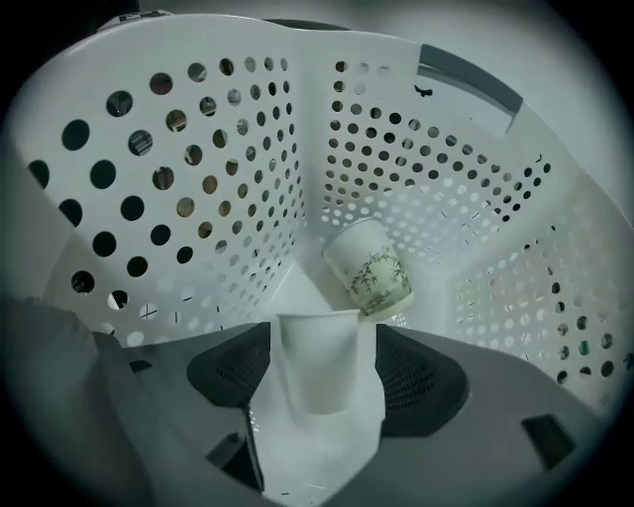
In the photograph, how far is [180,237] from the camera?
0.218 ft
